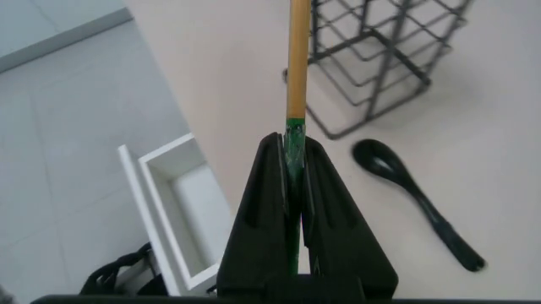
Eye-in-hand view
the surface at [26, 126] or the surface at [252, 90] nearer to camera
the surface at [252, 90]
the surface at [108, 225] or the surface at [374, 59] nearer to camera
the surface at [374, 59]
the surface at [476, 224] or the surface at [91, 152] nearer to camera
the surface at [476, 224]
What's the 3D distance the surface at [91, 152] to the surface at [26, 126] (millimeters)?
442mm
How far back from the lens is the surface at [366, 206] (millimeters)?
318mm
